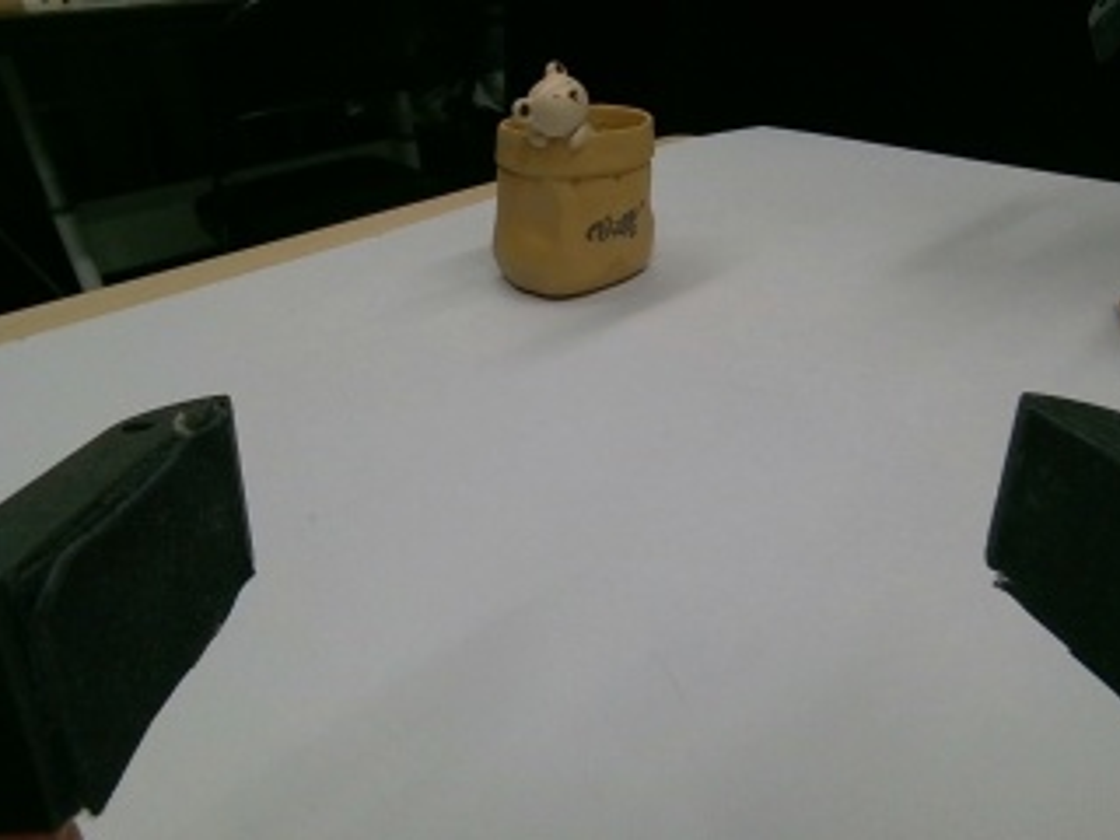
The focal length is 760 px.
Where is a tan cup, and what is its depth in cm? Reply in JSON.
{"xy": [575, 218], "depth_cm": 36.0}
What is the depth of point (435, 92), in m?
1.530
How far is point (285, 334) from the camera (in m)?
0.362
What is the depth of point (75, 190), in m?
1.432
